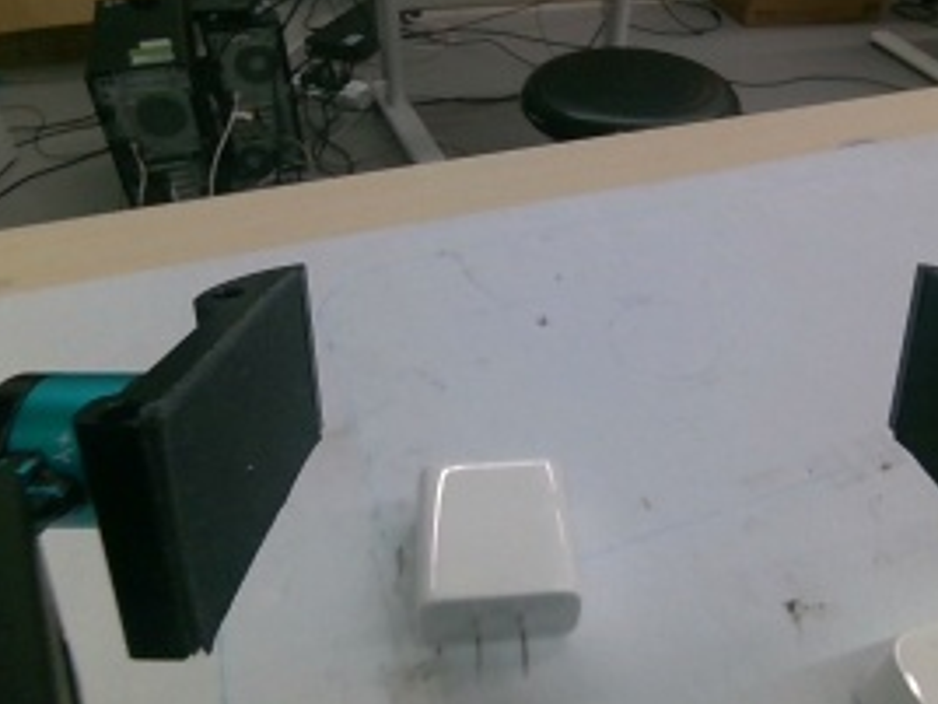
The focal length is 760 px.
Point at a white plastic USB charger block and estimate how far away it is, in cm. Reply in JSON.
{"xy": [495, 558], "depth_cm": 22.4}
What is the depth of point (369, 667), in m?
0.22
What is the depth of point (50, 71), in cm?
207.3
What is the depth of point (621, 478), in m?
0.28
